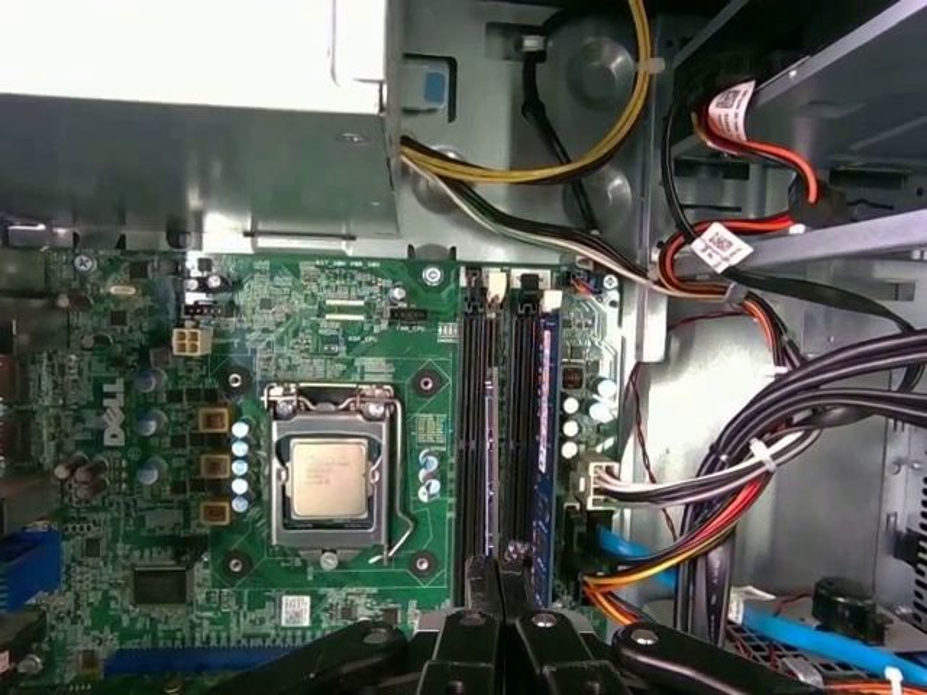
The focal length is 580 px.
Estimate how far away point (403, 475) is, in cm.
23.3
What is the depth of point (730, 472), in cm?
19.1
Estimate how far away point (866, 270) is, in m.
0.202
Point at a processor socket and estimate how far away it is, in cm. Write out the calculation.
Location: (326, 485)
Edge pixels: (327, 439), (327, 519)
Apparent size = 519 - 439 = 80 px
True size ≈ 3.2 cm
Depth = focal length * true size / apparent size = 580 * 3.2 / 80 = 23.2 cm
